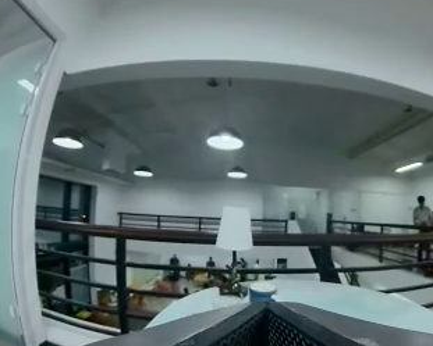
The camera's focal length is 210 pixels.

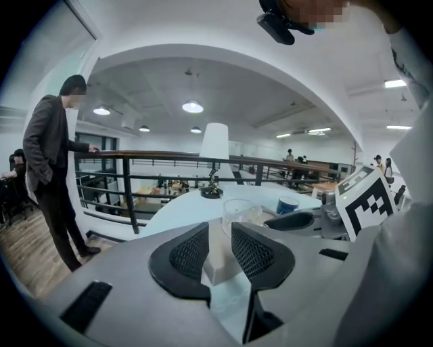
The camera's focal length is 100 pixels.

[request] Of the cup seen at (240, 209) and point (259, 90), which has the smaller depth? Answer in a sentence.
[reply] In the depth comparison of the cup seen at (240, 209) and point (259, 90), the closer one is the cup seen at (240, 209).
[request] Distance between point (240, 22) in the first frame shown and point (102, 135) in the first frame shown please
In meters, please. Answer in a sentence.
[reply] From point (240, 22) in the first frame shown to point (102, 135) in the first frame shown it is 4.10 m.
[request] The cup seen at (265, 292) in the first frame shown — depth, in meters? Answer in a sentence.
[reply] The cup seen at (265, 292) in the first frame shown has a depth from the camera of 0.47 m.
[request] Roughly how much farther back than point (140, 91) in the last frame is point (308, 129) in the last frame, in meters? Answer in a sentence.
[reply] The depth offset of point (308, 129) in the last frame relative to point (140, 91) in the last frame is 1.66 m.
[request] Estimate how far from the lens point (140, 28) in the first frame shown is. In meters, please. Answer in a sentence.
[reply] The distance from the camera to point (140, 28) in the first frame shown is 1.61 m.
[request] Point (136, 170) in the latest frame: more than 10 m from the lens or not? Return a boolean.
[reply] False
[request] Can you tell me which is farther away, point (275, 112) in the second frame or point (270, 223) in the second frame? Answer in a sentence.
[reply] Seen from the camera, of point (275, 112) in the second frame and point (270, 223) in the second frame the further one is point (275, 112) in the second frame.
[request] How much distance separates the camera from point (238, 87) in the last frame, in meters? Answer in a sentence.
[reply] Along the camera's viewing axis, point (238, 87) in the last frame is 2.84 m out.
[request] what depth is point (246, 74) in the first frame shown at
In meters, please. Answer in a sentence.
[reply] The distance from the camera to point (246, 74) in the first frame shown comes out to 1.51 m.
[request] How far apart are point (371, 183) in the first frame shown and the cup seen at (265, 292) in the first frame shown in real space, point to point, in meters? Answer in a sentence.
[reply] Taking depth into account, point (371, 183) in the first frame shown and the cup seen at (265, 292) in the first frame shown are 6.46 m apart.
